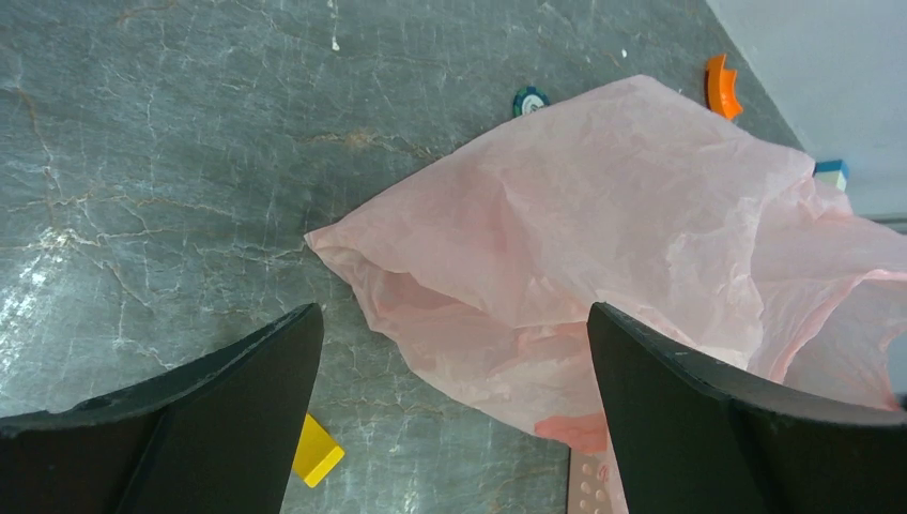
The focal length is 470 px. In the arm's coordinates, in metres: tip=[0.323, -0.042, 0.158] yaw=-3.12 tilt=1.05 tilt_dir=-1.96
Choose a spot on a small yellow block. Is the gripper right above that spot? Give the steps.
Small yellow block: pixel (319, 452)
Where the gripper would land: (313, 299)
Offset right in the image ≈ -0.003 m
Offset up in the image ≈ -0.083 m
Image right, in the arm's axes = (cos(yaw), sin(yaw)) = (cos(-3.12), sin(-3.12)) = (-1.000, -0.022)
Image up, in the arm's axes = (-sin(yaw), cos(yaw)) = (0.022, -1.000)
Move = offset right × image right + offset up × image up = -0.003 × (-1.000, -0.022) + (-0.083) × (0.022, -1.000) = (0.001, 0.083) m
New position = tip + move = (0.323, -0.042) + (0.001, 0.083) = (0.324, 0.041) m
Length of the move = √(0.001² + 0.083²) = 0.083 m
Lined up (within 0.02 m)? 0.083 ≥ 0.02, so no
